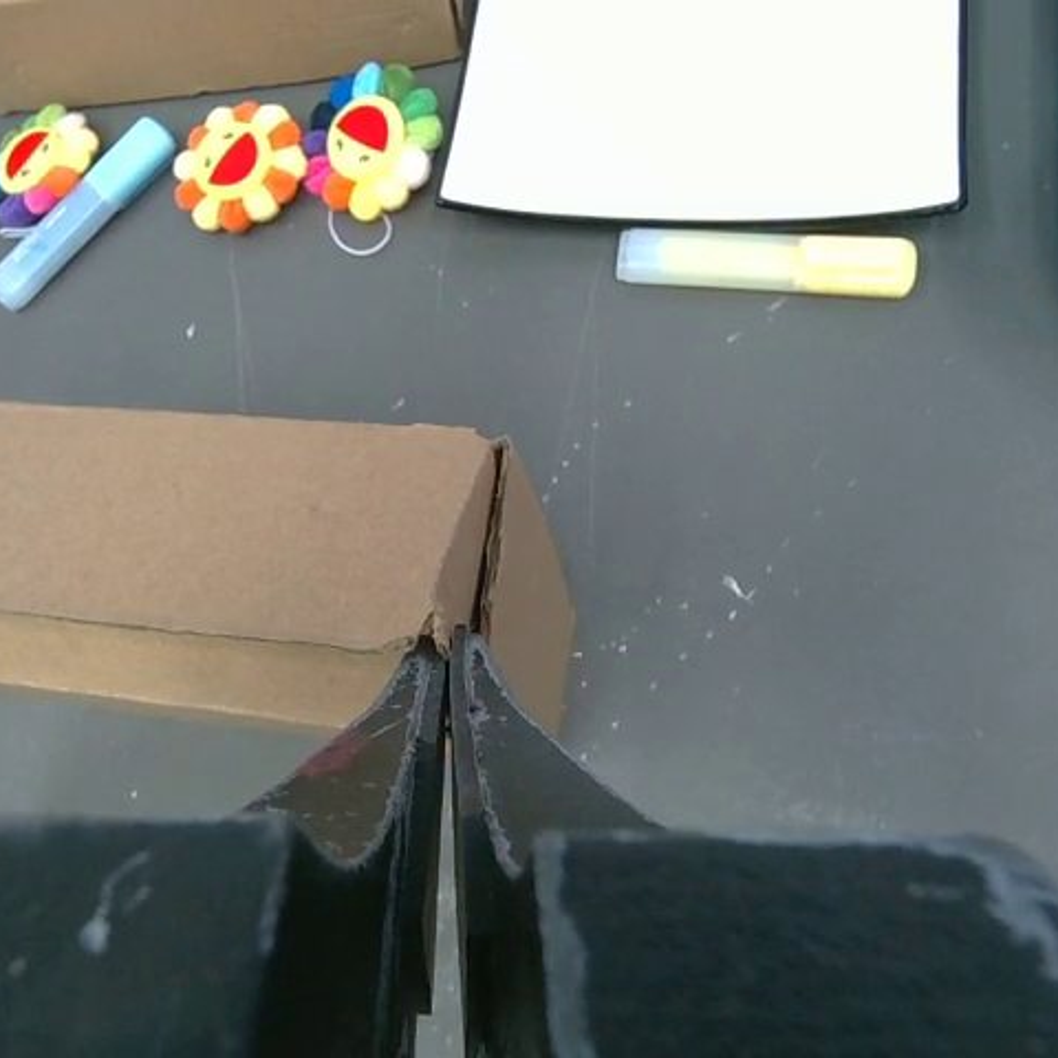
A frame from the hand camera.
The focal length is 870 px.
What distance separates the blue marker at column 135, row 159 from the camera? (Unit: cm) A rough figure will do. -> about 42 centimeters
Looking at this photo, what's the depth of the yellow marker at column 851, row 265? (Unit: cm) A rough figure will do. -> about 34 centimeters
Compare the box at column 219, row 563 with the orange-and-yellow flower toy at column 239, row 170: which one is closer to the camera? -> the box
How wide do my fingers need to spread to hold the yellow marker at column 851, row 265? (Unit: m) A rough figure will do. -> about 0.02 meters
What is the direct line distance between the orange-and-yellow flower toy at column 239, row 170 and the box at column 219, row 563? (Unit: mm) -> about 306 millimeters
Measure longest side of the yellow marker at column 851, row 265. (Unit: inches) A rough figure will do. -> about 5 inches
